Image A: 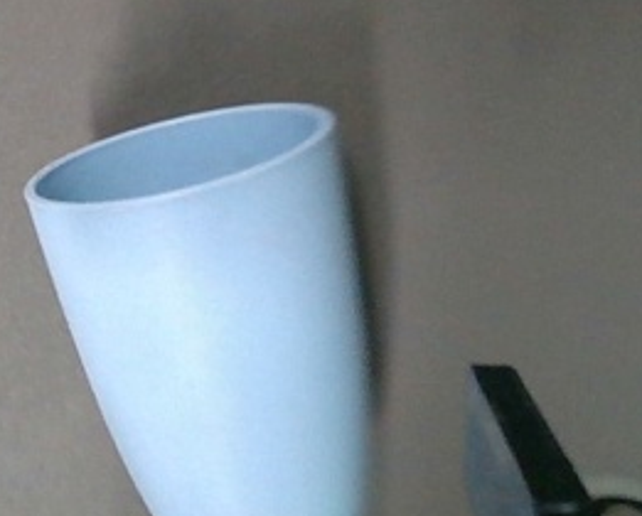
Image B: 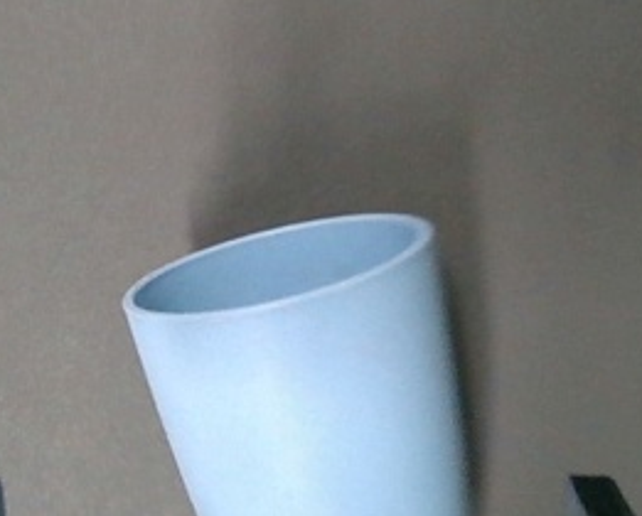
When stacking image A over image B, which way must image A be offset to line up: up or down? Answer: Down.
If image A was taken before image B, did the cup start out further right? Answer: No.
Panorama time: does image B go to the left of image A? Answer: Yes.
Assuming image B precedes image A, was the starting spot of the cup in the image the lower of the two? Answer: Yes.
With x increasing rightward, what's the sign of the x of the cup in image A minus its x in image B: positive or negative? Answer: Negative.
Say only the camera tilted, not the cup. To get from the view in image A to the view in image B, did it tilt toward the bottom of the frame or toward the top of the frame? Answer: Toward the top of the frame.
